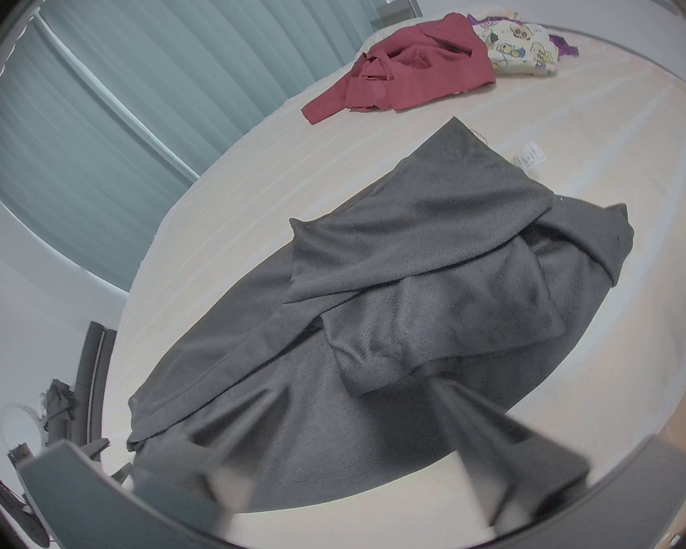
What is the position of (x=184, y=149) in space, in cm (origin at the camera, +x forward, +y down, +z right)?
(111.4, -84.9, -109.0)

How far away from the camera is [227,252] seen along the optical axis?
0.983 ft

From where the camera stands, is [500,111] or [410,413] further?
[500,111]

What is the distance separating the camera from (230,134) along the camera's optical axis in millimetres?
1172

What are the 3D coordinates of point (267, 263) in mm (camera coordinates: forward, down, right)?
(215, -11, -79)

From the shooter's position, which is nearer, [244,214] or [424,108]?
[424,108]

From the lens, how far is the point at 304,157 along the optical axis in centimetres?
33.2

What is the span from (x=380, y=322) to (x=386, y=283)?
0.99 inches

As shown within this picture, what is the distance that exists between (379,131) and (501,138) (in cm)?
16.4

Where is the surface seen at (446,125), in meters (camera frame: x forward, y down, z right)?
(0.163, -0.142, 0.097)

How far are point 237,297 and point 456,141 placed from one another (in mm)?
263

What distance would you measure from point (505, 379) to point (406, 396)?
0.050 m

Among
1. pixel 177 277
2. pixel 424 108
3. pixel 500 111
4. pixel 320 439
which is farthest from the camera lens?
pixel 177 277

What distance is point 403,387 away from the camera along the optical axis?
10.0 cm

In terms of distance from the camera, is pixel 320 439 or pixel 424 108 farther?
pixel 424 108

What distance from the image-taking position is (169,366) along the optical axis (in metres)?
0.235

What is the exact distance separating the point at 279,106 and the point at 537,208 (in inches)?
62.64

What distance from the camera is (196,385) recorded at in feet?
0.581

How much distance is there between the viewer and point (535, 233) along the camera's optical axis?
92 mm

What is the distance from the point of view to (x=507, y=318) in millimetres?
85

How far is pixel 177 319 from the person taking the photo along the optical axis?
0.293 metres

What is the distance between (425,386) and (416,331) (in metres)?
0.029

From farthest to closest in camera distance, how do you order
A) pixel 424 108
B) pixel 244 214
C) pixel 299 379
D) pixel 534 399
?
1. pixel 244 214
2. pixel 424 108
3. pixel 299 379
4. pixel 534 399
